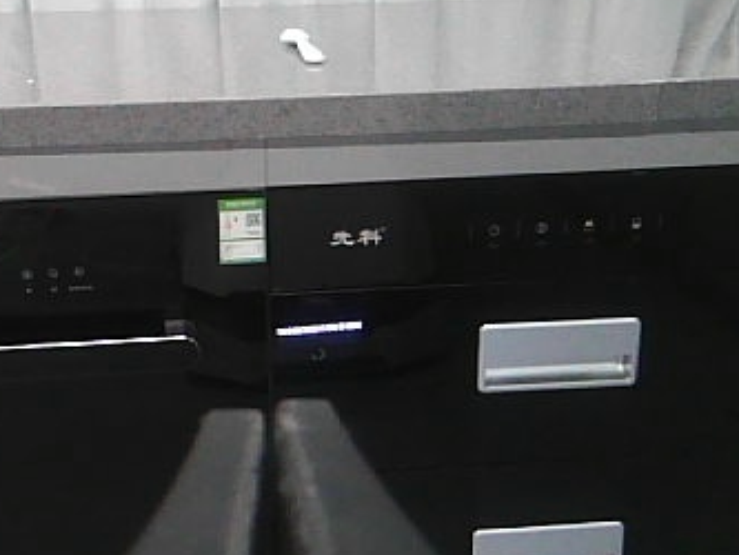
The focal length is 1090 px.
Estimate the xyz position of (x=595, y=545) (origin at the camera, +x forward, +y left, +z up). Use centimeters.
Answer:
(125.3, -24.0, -28.6)

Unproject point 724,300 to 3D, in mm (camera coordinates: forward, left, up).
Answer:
(1166, -354, -22)

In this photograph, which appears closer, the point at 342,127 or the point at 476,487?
the point at 342,127

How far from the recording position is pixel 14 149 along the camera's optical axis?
978mm

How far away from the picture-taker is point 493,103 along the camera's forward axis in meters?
1.029

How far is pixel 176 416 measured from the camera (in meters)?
1.106

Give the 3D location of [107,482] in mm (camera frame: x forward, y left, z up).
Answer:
(1118, 264, -208)

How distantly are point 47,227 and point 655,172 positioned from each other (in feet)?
1.912

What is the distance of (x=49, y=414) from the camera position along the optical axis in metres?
1.076

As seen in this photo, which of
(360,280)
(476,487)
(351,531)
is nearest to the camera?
(351,531)

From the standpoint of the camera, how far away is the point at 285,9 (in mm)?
1535

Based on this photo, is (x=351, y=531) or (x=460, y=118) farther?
(x=460, y=118)

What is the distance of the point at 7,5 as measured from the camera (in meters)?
1.532

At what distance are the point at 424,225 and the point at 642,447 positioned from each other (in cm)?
34.9

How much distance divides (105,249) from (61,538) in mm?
315

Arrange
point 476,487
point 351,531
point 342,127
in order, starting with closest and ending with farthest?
1. point 351,531
2. point 342,127
3. point 476,487

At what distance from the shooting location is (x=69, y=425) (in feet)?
3.560

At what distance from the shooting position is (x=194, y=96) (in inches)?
39.25

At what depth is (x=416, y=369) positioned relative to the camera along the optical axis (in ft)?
3.727

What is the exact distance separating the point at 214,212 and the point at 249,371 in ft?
0.561

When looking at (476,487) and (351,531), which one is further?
(476,487)

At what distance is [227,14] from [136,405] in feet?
2.062

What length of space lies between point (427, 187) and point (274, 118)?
166 millimetres
